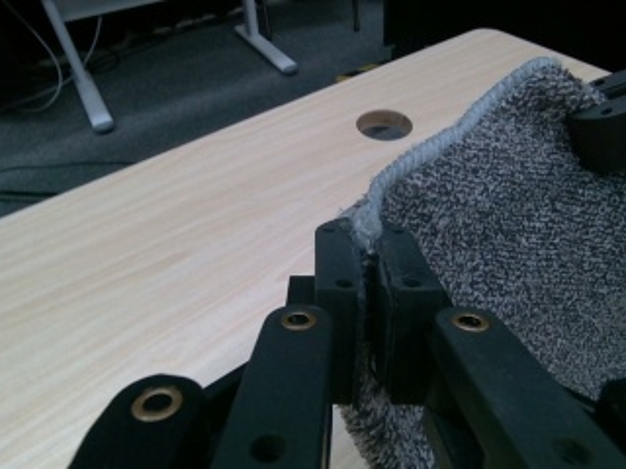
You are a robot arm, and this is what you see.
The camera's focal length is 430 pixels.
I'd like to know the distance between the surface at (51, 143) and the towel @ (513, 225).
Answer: ~67.6 inches
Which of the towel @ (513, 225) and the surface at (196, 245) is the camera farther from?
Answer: The surface at (196, 245)
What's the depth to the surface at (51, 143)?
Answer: ~59.3 inches
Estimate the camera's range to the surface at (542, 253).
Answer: ~5.5 inches
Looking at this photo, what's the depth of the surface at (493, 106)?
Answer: ~5.3 inches
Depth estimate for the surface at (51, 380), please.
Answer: ~9.0 inches
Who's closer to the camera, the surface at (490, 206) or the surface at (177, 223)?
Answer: The surface at (490, 206)
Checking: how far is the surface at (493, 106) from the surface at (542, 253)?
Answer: ~2.0 inches
